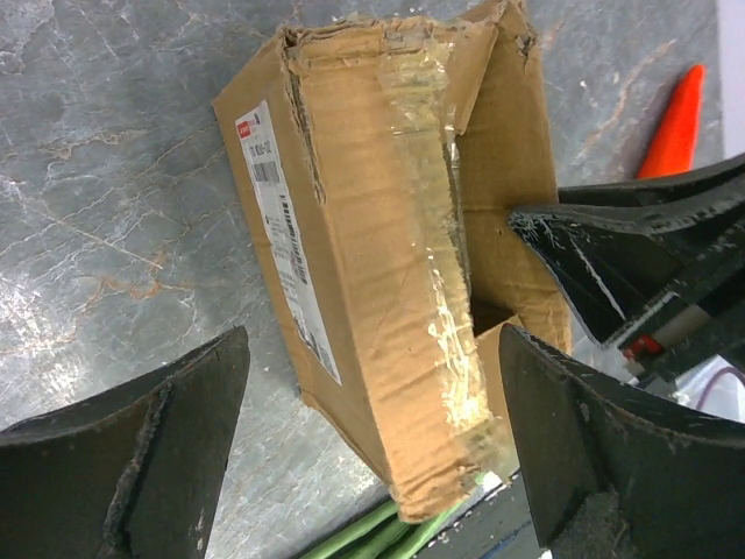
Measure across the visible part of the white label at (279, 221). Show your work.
Physical size ≈ 12.2 cm
Endpoints: (250, 111), (315, 355)
Size in pixels = √((315 − 250)² + (355 − 111)²) = 253 px
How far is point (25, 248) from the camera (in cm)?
23.0
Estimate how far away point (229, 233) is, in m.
0.278
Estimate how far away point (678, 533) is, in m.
0.065
